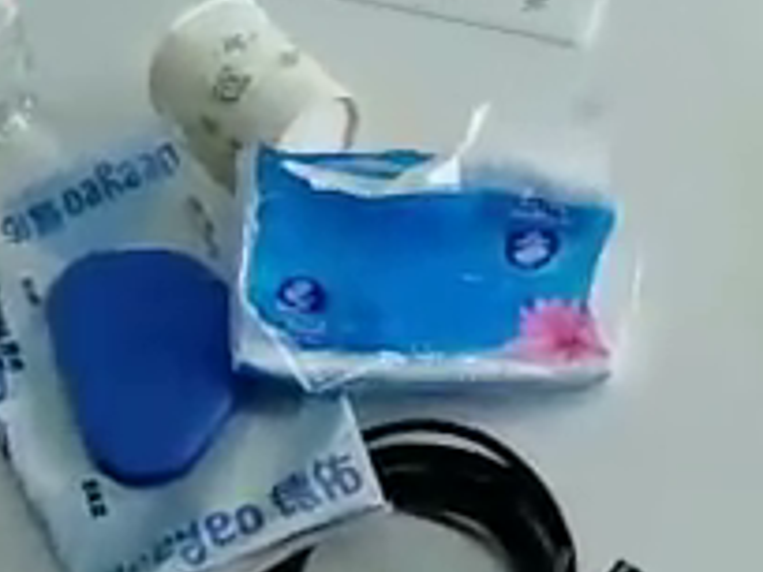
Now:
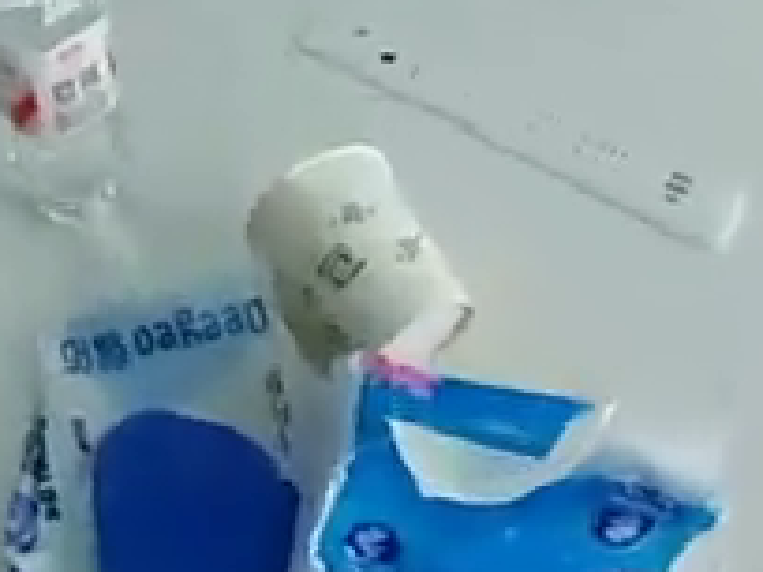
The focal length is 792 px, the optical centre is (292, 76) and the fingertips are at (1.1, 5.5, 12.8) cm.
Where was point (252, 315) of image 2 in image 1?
[165, 159]
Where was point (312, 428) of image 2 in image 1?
[231, 227]
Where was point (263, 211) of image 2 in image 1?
[159, 67]
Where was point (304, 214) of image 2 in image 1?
[192, 56]
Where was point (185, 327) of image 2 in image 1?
[107, 180]
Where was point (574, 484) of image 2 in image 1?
[470, 199]
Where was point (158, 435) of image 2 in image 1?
[100, 273]
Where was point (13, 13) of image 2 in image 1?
out of view
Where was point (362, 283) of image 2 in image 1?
[250, 96]
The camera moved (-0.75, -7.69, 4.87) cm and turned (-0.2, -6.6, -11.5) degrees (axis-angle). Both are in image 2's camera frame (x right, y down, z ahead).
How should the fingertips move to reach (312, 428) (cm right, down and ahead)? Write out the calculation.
In image 1: (231, 227)
Lens distortion: too large to triangulate
Estimated depth ≈ 28.7 cm
Right of the camera ≈ 0.8 cm
Down from the camera ≈ 13.7 cm
From the fingertips = (right, down, depth) − fingertips = (0.8, 13.7, 28.7) − (1.1, 5.5, 12.8) = (-0.3, 8.2, 15.9) cm
Between the fingers? no
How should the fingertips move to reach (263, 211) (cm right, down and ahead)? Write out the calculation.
In image 1: (159, 67)
Lens distortion: small
Without the rotation = (159, 67) rotated by (0.2, 6.6, 11.5) degrees = (255, 47)
Disparity in y = 47 − 211 = -164 px
Pixels from centre = 47 − 76 = -29 px
Depth = (focal length × move down − pixels from centre × move ahead) ÷ disparity = (792 × (-7.69) − (-29) × 4.87) ÷ (-164) = (-6090.48 − (-141.23)) ÷ (-164) = -5949.25 ÷ (-164) = 36.3 cm
Right of the camera = (x − centre x) × depth ÷ focal length = (263 − 292) × 36.3 ÷ 792 = -1.3 cm
Down from the camera = (y − centre y) × depth ÷ focal length = (211 − 76) × 36.3 ÷ 792 = 6.2 cm
From the fingertips = (right, down, depth) − fingertips = (-1.3, 6.2, 36.3) − (1.1, 5.5, 12.8) = (-2.4, 0.7, 23.5) cm
Between the fingers? no
